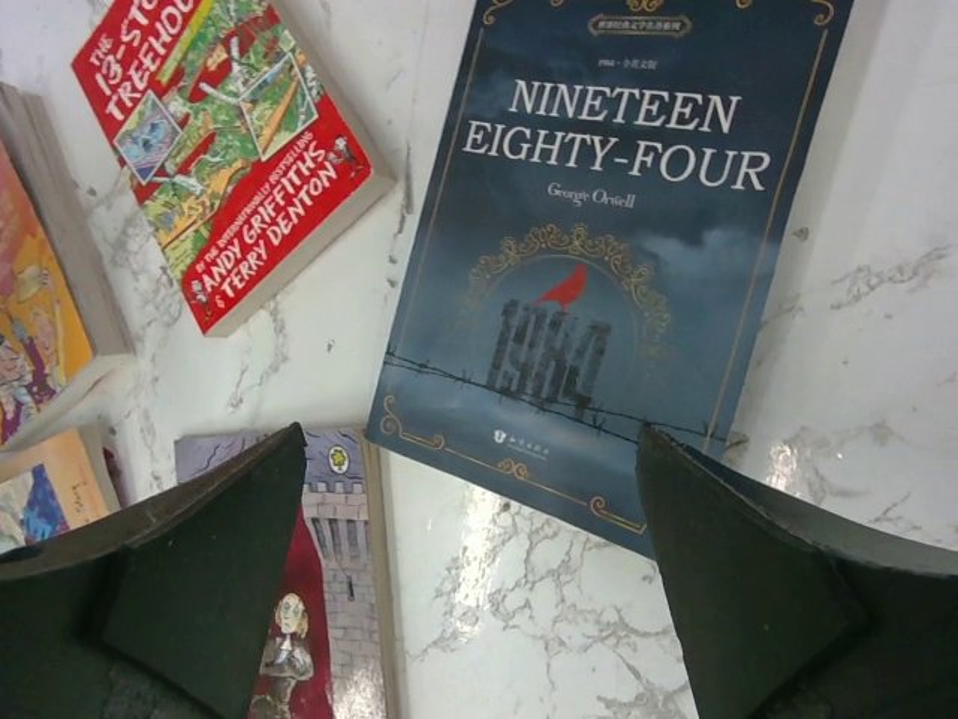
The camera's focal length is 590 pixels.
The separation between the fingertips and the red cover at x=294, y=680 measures 213 mm.
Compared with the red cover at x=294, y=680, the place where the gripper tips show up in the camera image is higher.
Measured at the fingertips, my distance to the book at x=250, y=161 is 215 mm.
